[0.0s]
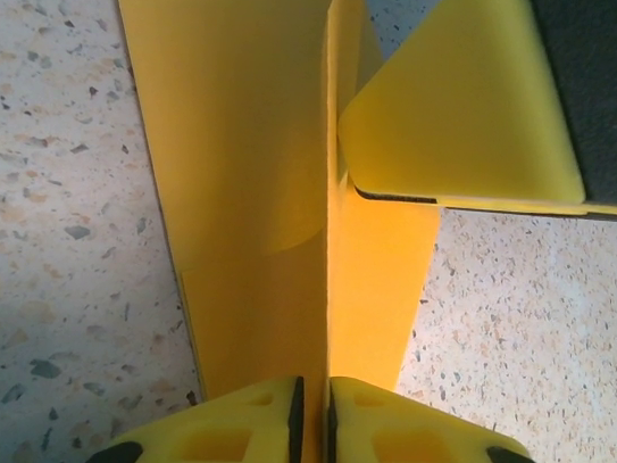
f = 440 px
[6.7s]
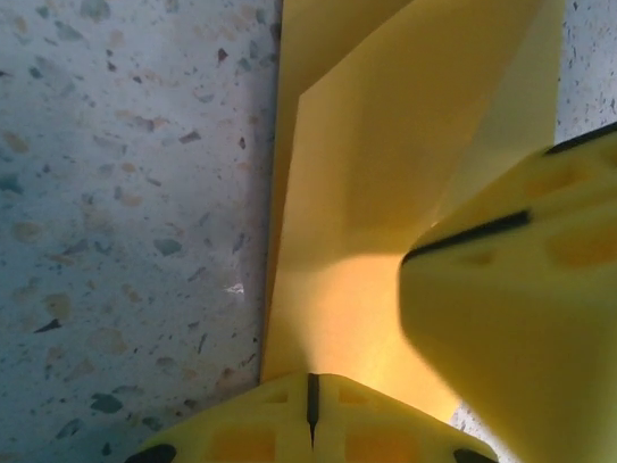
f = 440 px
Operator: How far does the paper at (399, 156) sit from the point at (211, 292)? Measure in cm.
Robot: 4.9
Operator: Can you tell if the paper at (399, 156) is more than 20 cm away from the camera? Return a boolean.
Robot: false
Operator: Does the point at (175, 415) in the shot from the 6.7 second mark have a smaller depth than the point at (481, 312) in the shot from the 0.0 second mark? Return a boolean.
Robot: true
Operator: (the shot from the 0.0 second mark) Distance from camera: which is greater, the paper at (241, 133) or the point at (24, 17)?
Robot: paper at (241, 133)
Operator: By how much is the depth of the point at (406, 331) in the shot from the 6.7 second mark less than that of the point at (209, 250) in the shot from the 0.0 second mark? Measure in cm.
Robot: 2.8
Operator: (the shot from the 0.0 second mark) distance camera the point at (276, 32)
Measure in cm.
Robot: 12.8
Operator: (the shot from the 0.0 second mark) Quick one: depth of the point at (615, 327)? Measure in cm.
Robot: 23.8
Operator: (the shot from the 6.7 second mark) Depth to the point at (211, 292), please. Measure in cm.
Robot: 7.7
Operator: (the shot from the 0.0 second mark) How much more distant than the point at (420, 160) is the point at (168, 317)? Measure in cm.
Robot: 2.5
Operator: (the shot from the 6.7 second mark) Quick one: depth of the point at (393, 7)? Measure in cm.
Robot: 8.8
